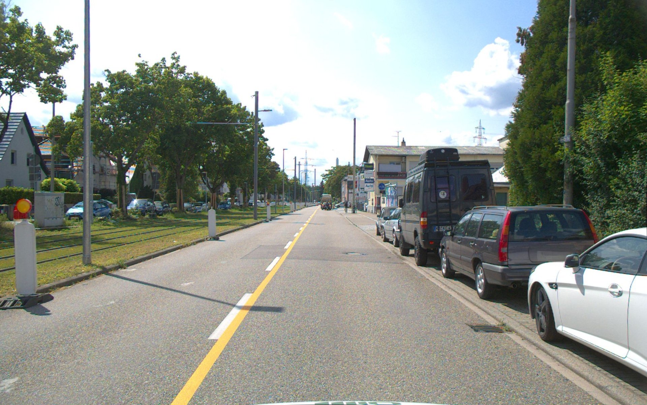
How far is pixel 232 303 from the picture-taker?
25.6 feet

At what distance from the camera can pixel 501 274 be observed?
801 cm

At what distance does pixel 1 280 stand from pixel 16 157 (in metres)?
47.3

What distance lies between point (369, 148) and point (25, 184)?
1588 inches

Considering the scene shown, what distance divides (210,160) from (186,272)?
2393 inches

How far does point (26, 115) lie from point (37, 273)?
4796 centimetres

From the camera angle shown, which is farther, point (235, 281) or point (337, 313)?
point (235, 281)

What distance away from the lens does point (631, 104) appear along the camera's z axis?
1667 centimetres

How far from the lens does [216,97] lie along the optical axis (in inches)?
2211

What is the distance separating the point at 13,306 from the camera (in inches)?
306

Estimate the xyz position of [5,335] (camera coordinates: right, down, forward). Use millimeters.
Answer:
(-3611, 1447, 6074)

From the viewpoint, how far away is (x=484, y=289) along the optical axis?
8.70 metres

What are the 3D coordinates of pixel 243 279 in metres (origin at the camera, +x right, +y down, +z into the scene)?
(-1.59, 1.43, 10.15)

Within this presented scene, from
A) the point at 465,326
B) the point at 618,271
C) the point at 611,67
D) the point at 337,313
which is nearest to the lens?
the point at 618,271

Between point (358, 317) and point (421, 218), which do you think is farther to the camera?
point (421, 218)

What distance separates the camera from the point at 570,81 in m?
19.9

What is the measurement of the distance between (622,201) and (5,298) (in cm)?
1631

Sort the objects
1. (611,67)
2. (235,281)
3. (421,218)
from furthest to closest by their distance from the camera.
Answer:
(611,67)
(421,218)
(235,281)

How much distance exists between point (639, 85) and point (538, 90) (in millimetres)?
5137

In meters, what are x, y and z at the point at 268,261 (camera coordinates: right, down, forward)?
(-1.51, 1.46, 13.53)

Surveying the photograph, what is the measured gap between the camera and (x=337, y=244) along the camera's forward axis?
63.8ft

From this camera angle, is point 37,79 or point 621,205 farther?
point 37,79

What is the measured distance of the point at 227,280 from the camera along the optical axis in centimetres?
1005
